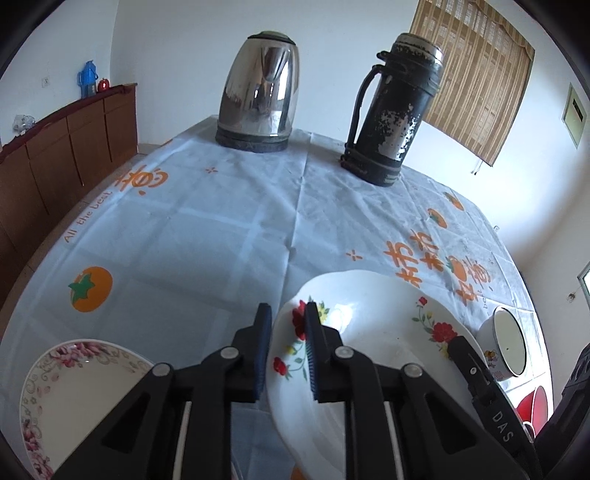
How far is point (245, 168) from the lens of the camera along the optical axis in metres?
0.348

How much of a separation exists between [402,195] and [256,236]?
34.7 centimetres

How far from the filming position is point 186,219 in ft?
0.805

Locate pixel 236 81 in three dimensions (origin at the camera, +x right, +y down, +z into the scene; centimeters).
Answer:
(-9.5, -31.5, 32.0)

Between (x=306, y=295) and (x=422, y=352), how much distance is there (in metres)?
0.109

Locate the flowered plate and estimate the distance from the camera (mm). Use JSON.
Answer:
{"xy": [369, 332], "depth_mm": 154}

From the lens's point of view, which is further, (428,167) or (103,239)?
(428,167)

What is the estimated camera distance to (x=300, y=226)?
278 mm

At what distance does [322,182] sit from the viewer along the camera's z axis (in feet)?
1.220

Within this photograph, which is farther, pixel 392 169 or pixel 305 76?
pixel 305 76

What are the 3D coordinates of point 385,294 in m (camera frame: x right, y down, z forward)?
(0.076, 0.033, 0.164)

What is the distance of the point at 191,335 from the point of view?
0.533ft

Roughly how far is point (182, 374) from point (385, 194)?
0.442m

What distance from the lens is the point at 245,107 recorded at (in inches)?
13.85

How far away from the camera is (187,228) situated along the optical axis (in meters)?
0.237

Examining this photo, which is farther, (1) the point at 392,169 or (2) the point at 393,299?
(1) the point at 392,169

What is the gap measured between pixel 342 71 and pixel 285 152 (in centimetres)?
133.5

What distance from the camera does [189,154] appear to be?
35.1 centimetres
